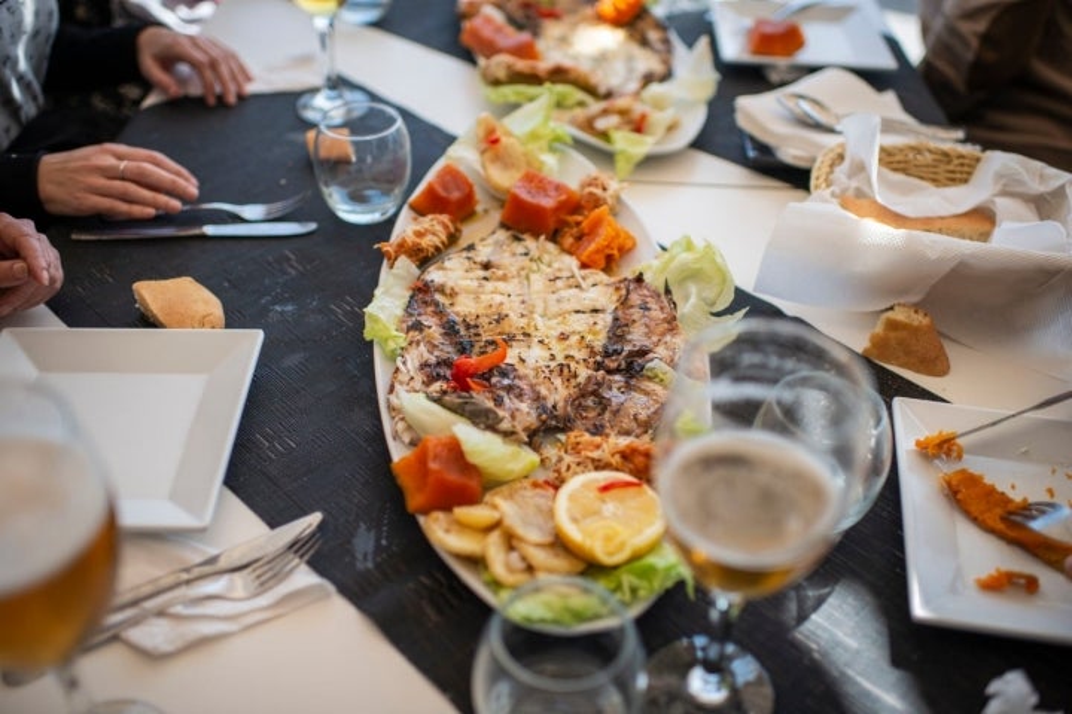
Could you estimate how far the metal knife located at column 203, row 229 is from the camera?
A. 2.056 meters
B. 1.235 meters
B. 1.235 meters
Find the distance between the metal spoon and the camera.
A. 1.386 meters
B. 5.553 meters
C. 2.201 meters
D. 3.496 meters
A. 1.386 meters
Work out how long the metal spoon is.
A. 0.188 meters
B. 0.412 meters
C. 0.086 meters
A. 0.188 meters
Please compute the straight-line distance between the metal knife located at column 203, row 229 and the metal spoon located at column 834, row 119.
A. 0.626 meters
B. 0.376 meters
A. 0.626 meters
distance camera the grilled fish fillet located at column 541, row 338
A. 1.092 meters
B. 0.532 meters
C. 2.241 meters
A. 1.092 meters
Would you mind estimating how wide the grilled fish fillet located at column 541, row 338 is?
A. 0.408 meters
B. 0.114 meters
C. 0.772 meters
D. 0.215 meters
D. 0.215 meters
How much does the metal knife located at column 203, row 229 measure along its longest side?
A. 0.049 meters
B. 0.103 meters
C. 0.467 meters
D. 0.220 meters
D. 0.220 meters
